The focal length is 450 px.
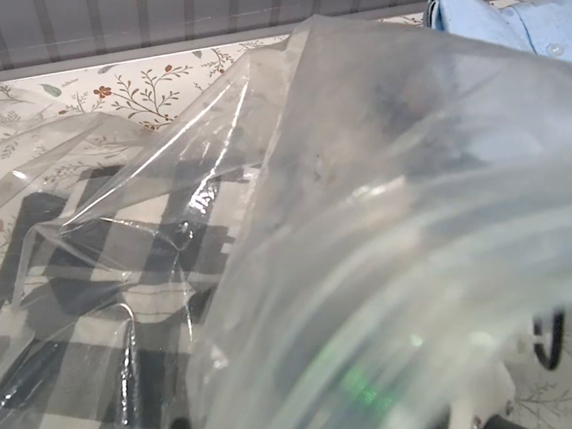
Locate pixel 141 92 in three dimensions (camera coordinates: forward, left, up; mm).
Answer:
(460, 155, 123)

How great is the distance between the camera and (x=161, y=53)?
50.4 cm

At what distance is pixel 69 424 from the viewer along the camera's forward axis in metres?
0.279

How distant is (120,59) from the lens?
1.600ft

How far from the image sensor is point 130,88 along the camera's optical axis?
0.459 metres

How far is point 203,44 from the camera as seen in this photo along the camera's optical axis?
0.527 metres

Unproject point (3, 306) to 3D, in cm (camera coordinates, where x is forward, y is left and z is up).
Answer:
(31.7, 21.7, -6.7)

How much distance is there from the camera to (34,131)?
16.13 inches

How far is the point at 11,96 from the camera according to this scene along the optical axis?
42.9 centimetres

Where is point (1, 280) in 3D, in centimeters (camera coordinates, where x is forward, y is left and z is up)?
(32.9, 22.7, -5.0)

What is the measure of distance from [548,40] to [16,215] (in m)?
0.480

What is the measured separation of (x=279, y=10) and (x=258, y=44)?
58 millimetres

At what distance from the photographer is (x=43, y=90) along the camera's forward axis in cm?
44.1

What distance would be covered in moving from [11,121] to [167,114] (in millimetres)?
159

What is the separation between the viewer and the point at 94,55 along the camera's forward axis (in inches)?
18.98
